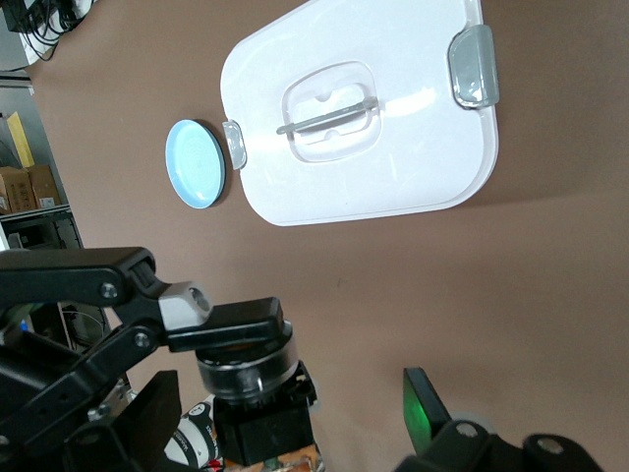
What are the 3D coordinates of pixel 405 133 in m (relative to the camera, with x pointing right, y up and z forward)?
(0.088, 0.103, 0.376)

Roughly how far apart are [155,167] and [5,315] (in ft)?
2.40

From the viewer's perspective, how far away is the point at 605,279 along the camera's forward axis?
0.44 meters

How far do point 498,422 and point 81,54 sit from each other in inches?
48.59

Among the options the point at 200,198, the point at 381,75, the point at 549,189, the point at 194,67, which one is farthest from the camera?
the point at 200,198

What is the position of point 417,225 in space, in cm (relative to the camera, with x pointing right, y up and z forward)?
(14.8, 1.8, 56.0)

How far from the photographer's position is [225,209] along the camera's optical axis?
80.2 centimetres

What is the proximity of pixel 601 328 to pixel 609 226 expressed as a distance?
0.418ft

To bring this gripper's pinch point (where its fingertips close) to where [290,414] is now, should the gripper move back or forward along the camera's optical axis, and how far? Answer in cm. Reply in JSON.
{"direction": "forward", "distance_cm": 8.1}

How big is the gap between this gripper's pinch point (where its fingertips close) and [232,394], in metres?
0.10

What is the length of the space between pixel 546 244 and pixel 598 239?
0.05 m

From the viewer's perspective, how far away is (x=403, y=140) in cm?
38.0

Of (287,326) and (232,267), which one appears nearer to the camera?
(287,326)

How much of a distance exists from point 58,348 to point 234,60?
37.4 centimetres

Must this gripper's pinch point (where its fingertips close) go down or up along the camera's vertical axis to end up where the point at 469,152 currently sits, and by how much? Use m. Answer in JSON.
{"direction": "up", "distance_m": 0.137}

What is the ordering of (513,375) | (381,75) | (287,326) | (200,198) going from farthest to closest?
(200,198)
(513,375)
(381,75)
(287,326)

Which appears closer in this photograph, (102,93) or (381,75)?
(381,75)

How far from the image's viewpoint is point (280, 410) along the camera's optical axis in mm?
247

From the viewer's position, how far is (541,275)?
47.9cm

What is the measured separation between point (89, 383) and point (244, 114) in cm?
35.7

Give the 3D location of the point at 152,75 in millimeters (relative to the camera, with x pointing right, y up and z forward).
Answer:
(-359, 355, 826)

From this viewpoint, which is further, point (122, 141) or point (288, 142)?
point (122, 141)

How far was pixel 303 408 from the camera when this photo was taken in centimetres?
24.7

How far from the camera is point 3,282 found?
229 mm

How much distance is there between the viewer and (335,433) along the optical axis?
31.17 inches

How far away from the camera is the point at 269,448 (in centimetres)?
24.6

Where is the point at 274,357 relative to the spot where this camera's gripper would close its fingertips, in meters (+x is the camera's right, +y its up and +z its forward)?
(-0.016, -0.016, 0.076)
